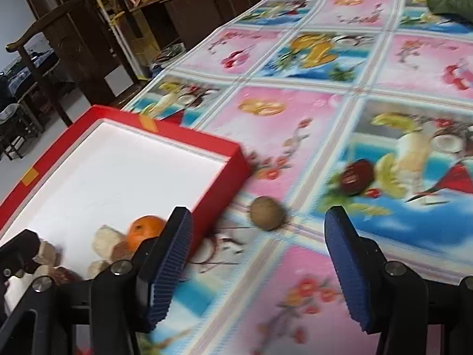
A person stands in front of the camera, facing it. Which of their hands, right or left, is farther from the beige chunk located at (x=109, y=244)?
left

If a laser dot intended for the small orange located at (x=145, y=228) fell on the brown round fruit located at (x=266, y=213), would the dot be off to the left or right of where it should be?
right

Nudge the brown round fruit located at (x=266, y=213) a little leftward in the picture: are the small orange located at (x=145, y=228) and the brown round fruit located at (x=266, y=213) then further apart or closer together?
closer together

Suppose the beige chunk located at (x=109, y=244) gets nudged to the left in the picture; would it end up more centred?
no

